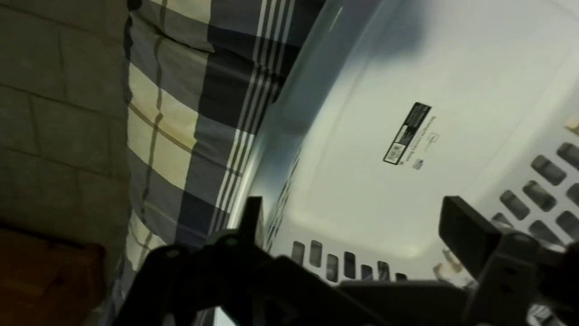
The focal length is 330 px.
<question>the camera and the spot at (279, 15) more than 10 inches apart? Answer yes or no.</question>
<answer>Yes.</answer>
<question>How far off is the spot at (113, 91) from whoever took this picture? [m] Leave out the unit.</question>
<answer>1.220</answer>
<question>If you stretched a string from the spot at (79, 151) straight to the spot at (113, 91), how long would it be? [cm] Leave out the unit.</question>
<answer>36.2</answer>
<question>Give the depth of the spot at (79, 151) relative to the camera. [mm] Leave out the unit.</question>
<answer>1393</answer>
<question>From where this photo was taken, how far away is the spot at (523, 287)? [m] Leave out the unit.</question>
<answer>0.086</answer>
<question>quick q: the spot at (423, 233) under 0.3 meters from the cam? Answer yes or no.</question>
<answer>No.</answer>
